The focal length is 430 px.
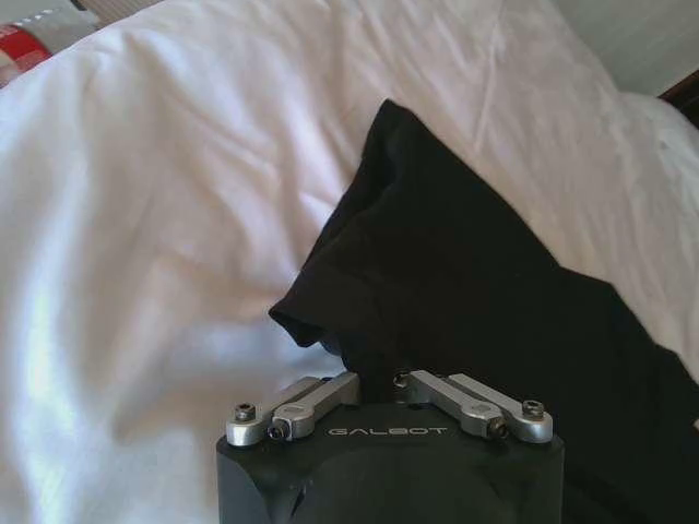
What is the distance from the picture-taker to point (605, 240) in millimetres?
627

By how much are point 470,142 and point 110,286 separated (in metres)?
0.399

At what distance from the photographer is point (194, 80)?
0.957 ft

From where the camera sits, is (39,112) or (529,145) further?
(529,145)

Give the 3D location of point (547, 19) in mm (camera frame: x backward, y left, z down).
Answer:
(-1093, -501, -639)

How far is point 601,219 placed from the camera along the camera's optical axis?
64.9 cm

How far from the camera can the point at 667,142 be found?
1341 millimetres

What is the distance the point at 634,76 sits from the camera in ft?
10.203

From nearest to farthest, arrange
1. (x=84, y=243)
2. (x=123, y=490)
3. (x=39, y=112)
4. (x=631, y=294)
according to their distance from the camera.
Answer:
(x=123, y=490), (x=84, y=243), (x=39, y=112), (x=631, y=294)

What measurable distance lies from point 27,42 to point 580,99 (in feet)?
3.150

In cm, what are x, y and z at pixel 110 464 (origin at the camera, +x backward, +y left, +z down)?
(-16.9, 9.6, 7.8)

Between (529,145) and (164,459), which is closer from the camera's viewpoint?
(164,459)

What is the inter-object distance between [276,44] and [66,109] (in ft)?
0.596

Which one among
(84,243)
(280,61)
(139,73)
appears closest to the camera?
(84,243)

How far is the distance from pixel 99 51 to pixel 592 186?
0.693 meters

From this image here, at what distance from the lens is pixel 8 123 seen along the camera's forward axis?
210mm

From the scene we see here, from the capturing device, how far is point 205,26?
1.047ft

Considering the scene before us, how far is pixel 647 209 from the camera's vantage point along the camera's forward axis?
0.814m

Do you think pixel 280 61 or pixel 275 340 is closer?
pixel 275 340

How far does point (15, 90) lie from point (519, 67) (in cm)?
74.4

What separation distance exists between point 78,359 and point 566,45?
1275 millimetres

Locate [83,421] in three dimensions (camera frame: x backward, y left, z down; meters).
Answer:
(-0.169, 0.106, 0.061)

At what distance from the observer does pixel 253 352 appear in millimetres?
228
